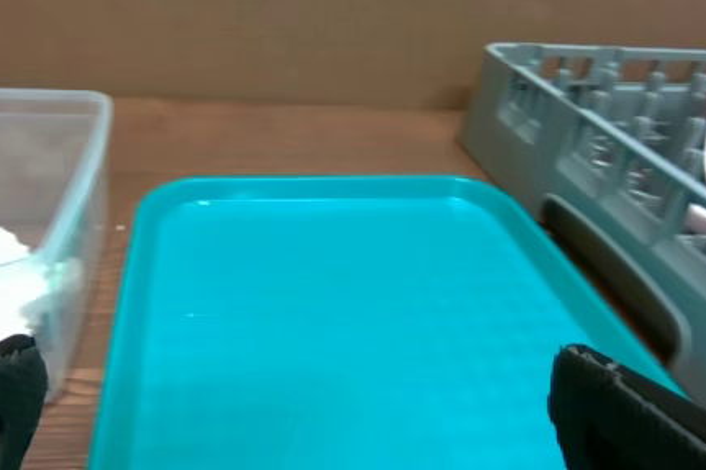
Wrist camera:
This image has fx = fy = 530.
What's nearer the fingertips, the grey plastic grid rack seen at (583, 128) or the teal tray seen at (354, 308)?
the teal tray
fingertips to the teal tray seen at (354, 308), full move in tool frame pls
right: 3.5 cm / down: 15.2 cm / forward: 19.7 cm
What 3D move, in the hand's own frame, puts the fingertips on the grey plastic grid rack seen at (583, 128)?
right: 21.3 cm / down: 7.0 cm / forward: 30.3 cm
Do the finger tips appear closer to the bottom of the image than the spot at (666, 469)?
no
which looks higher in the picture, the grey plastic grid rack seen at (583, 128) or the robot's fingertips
the grey plastic grid rack seen at (583, 128)
